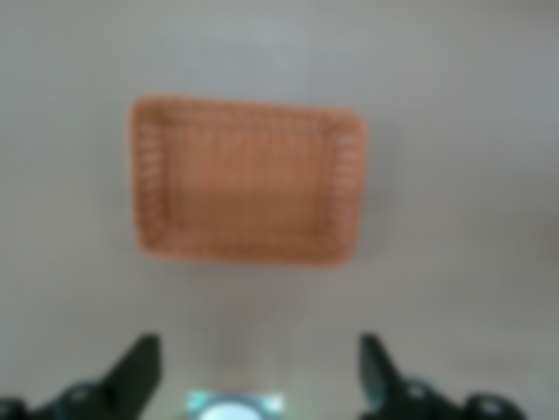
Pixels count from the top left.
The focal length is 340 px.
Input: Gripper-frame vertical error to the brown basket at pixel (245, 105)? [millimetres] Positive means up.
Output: 187
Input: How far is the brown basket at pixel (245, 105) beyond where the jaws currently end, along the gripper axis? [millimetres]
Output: 332
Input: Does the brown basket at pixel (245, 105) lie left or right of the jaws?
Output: left
